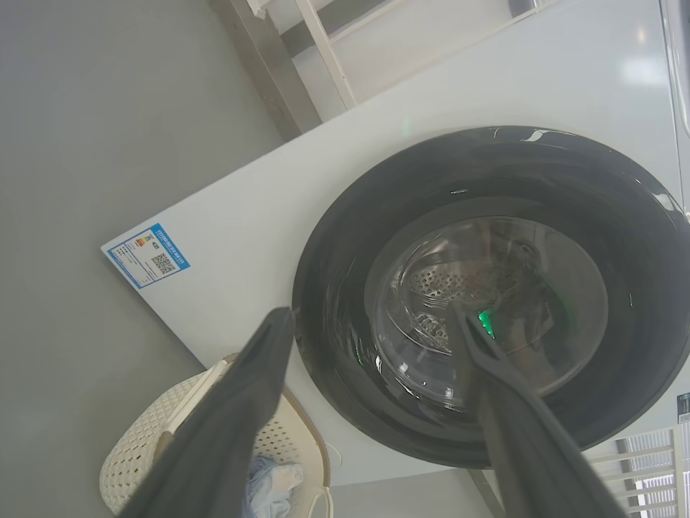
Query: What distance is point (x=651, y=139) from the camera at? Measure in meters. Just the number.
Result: 0.321
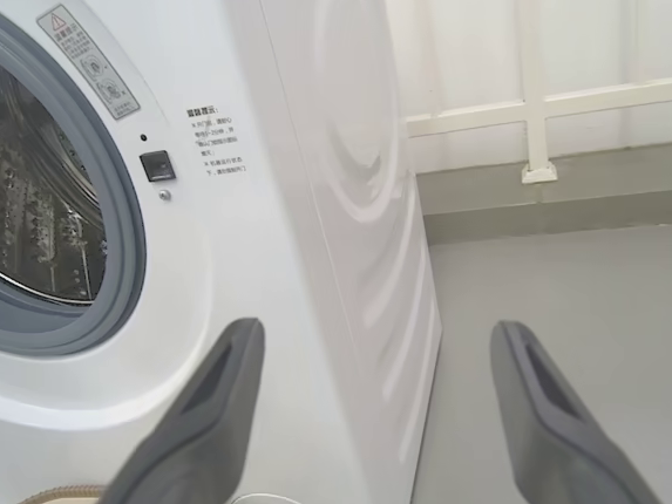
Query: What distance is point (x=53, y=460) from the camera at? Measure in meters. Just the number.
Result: 0.612
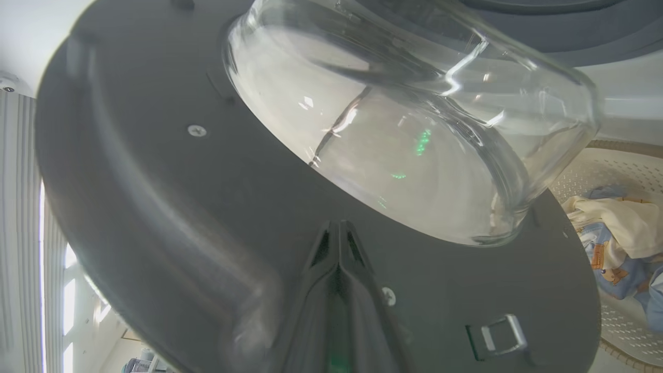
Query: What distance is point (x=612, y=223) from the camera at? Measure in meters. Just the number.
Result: 0.354
